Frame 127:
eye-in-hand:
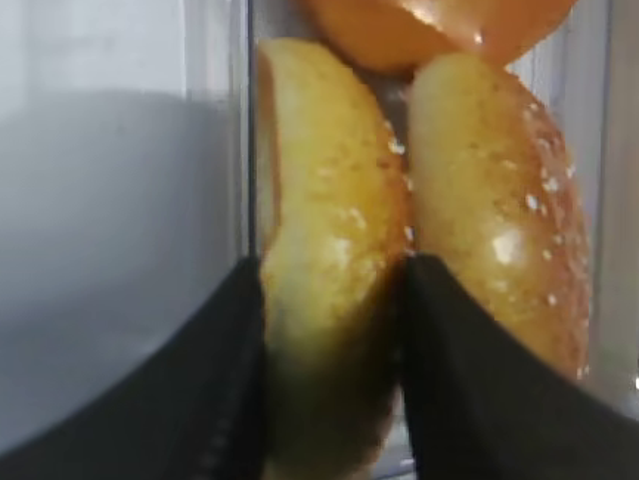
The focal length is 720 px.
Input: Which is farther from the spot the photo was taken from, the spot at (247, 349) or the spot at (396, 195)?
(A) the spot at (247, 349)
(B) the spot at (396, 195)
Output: (B) the spot at (396, 195)
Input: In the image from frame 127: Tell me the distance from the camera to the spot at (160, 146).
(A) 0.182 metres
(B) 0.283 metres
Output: (A) 0.182 metres
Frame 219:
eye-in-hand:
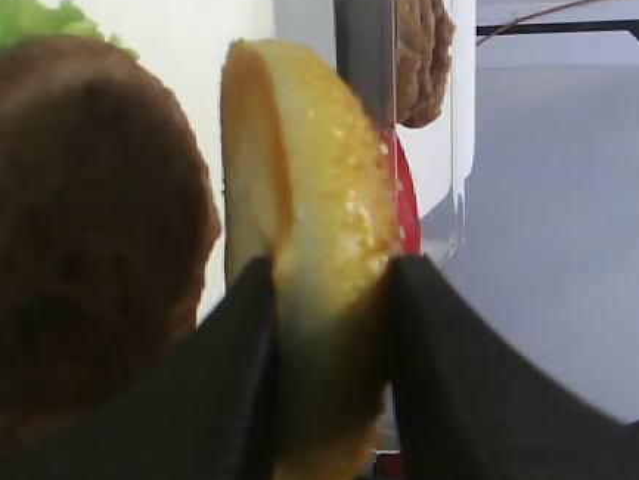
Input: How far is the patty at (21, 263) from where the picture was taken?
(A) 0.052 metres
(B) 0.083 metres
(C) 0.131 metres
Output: (C) 0.131 metres
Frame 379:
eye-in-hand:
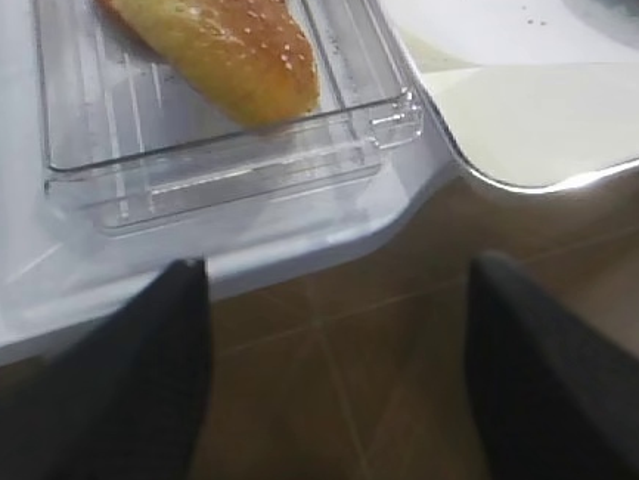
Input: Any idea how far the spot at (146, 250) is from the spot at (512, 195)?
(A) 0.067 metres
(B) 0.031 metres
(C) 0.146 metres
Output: (C) 0.146 metres
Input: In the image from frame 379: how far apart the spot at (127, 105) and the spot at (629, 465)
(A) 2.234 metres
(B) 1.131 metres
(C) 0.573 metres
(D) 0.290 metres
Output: (D) 0.290 metres
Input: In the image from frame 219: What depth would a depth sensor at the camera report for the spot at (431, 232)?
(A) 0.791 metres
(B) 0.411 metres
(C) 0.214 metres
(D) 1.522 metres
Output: (B) 0.411 metres
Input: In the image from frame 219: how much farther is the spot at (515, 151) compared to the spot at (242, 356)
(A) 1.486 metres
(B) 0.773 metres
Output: (A) 1.486 metres
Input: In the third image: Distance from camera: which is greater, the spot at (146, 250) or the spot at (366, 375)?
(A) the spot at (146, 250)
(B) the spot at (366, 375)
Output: (B) the spot at (366, 375)
